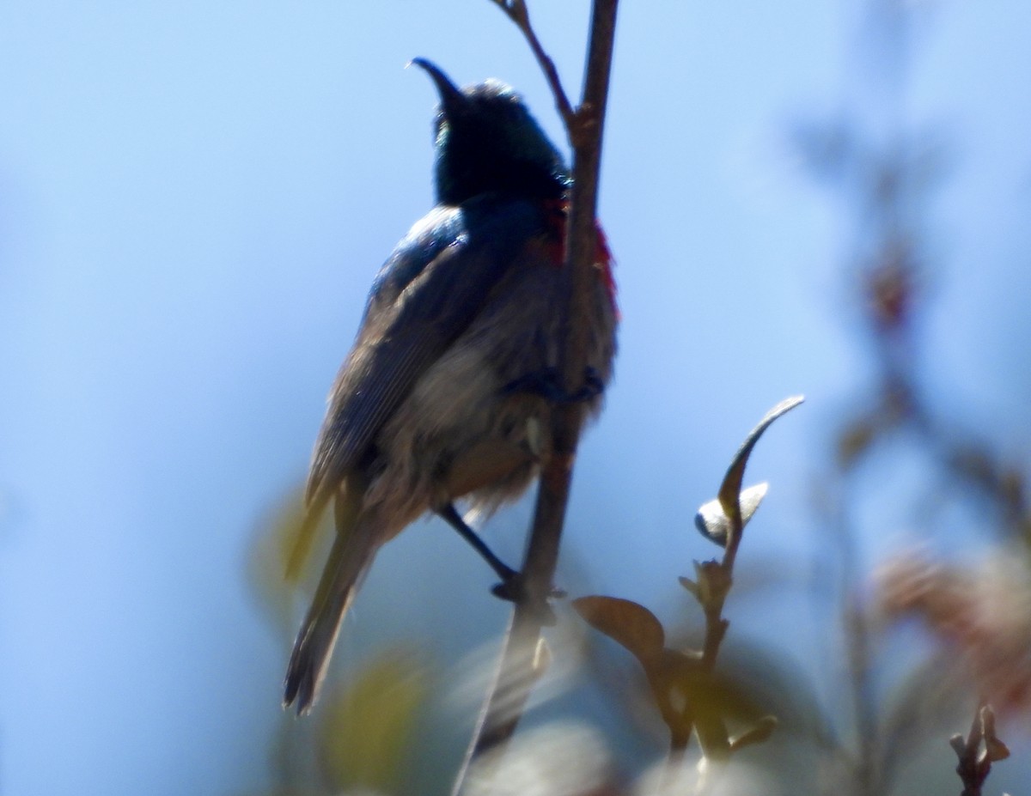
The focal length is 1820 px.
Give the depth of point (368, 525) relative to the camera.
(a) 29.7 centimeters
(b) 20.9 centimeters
a
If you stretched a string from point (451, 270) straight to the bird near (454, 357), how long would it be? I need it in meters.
0.020 meters.
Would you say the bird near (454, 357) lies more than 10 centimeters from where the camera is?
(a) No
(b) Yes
b
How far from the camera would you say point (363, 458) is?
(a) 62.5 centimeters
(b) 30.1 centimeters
b
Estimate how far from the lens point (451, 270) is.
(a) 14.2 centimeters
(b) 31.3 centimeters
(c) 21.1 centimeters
b
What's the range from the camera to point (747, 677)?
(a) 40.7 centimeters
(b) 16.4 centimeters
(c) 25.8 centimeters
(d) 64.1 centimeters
b
